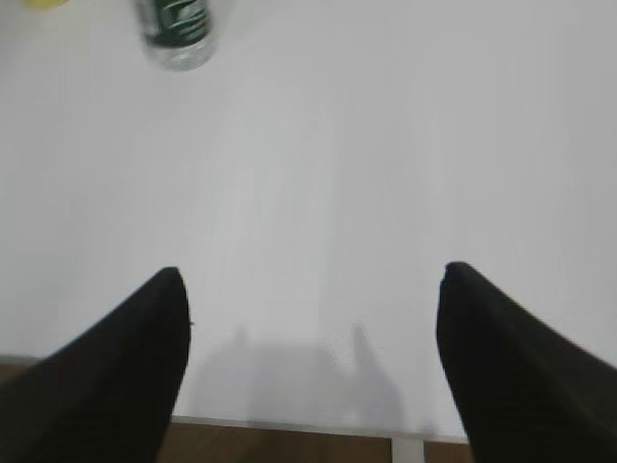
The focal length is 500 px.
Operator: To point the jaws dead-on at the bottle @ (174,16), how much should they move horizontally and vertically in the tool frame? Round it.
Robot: 10 centimeters to the left, 4 centimeters up
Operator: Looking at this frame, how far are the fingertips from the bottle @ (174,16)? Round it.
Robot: 33 centimeters
